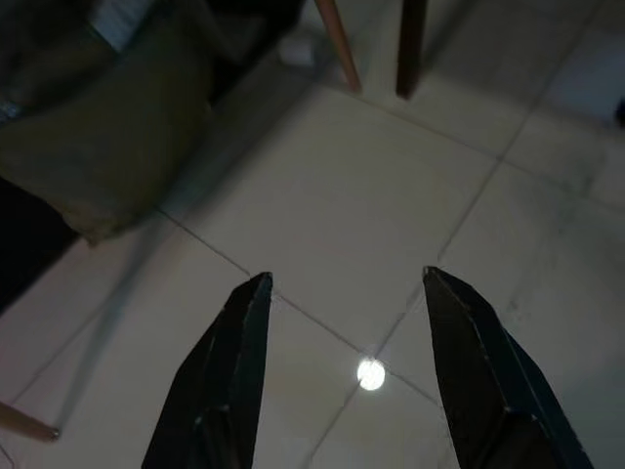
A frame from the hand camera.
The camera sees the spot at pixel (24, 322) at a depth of 0.874 m.
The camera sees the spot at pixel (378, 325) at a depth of 0.776 m.
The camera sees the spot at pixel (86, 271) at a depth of 0.912 m.
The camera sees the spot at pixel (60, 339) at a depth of 0.845 m.
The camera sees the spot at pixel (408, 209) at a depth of 0.877 m.
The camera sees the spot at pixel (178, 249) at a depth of 0.905 m.
